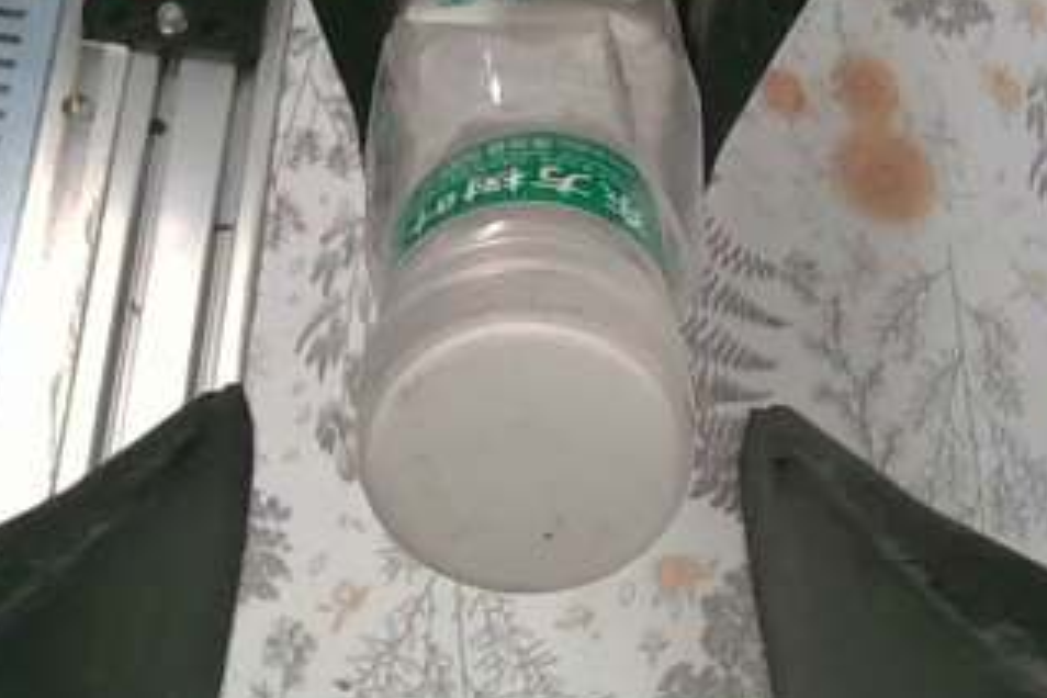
If the robot collected items in top-down order as shown in the photo, which of the white cap at pixel <521, 386> or the bottle at pixel <538, 103> would be collected earlier?
1) the bottle
2) the white cap
1
Which of the white cap at pixel <521, 386> or the bottle at pixel <538, 103> has the larger y coordinate if y increases downward in the image?
1) the bottle
2) the white cap
2
